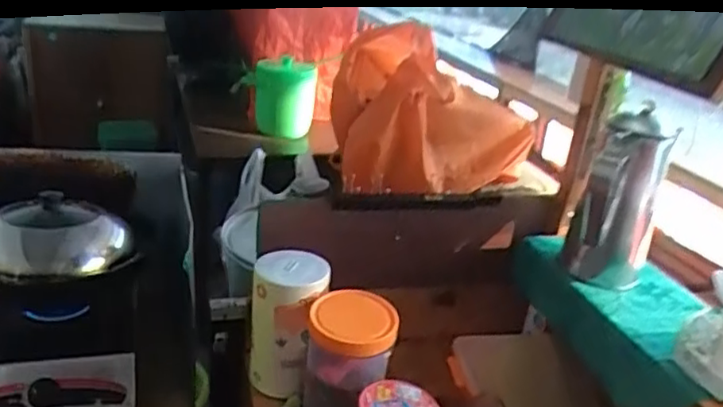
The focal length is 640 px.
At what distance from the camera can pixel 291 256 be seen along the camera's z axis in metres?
0.985

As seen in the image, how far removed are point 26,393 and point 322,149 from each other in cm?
151.9

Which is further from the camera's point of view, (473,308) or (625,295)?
(473,308)

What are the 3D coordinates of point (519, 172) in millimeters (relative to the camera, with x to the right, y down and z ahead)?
(293, -58, 1178)

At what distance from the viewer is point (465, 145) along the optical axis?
1121 millimetres

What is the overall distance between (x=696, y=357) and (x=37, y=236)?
1.031 meters

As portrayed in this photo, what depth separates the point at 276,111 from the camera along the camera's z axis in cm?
196.3

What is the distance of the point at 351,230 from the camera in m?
1.076

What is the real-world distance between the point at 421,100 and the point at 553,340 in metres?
0.450

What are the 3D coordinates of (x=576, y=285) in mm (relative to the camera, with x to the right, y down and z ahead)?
(322, 123, 952)

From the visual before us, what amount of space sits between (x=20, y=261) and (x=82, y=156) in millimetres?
312

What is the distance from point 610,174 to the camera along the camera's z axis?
0.882 meters

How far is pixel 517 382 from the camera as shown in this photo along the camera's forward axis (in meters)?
1.055

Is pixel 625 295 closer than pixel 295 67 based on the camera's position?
Yes

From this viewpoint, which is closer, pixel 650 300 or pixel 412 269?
pixel 650 300

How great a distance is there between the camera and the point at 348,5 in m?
1.975

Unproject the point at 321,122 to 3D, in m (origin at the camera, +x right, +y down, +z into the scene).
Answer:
(-0.147, -0.299, 2.332)

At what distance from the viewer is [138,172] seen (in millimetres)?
1327

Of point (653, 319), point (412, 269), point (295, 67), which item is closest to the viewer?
point (653, 319)

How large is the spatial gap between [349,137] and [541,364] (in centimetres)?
50.2

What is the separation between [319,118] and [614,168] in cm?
150.3

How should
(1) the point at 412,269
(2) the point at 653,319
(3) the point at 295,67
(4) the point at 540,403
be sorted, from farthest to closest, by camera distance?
(3) the point at 295,67
(1) the point at 412,269
(4) the point at 540,403
(2) the point at 653,319

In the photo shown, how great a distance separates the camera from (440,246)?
1136mm
